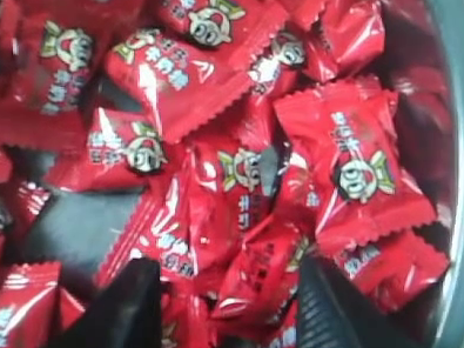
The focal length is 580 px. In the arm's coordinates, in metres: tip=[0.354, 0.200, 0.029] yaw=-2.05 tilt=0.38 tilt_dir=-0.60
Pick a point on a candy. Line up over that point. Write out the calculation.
Candy: at (260, 280)
Spot straight below the gripper: (225, 272)
Gap right in the picture ≈ 0.009 m
Gap up in the picture ≈ -0.001 m
Picture right, in the arm's axes = (cos(yaw), sin(yaw)) = (cos(-2.05), sin(-2.05)) = (-0.461, -0.887)
Picture up, in the arm's axes = (-sin(yaw), cos(yaw)) = (0.887, -0.461)
Move = gap right × picture right + gap up × picture up = 0.009 × (-0.461, -0.887) + (-0.001) × (0.887, -0.461) = (-0.005, -0.008) m
Target = tip + move = (0.354, 0.200) + (-0.005, -0.008) = (0.349, 0.192) m
Distance to move = √((-0.005)² + (-0.008)²) = 0.009 m
Lined up before the move (within 0.02 m)? 0.009 < 0.02, so yes
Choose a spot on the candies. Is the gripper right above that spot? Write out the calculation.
Candies: at (202, 27)
Spot straight below the gripper: (225, 272)
Gap right in the picture ≈ -0.008 m
Gap up in the picture ≈ 0.062 m
Picture right, in the arm's axes = (cos(yaw), sin(yaw)) = (cos(-2.05), sin(-2.05)) = (-0.461, -0.887)
Picture up, in the arm's axes = (-sin(yaw), cos(yaw)) = (0.887, -0.461)
Move = gap right × picture right + gap up × picture up = -0.008 × (-0.461, -0.887) + 0.062 × (0.887, -0.461) = (0.059, -0.021) m
Target = tip + move = (0.354, 0.200) + (0.059, -0.021) = (0.413, 0.179) m
Distance to move = √(0.059² + (-0.021)²) = 0.063 m
Lined up (within 0.02 m)? 0.063 ≥ 0.02, so no
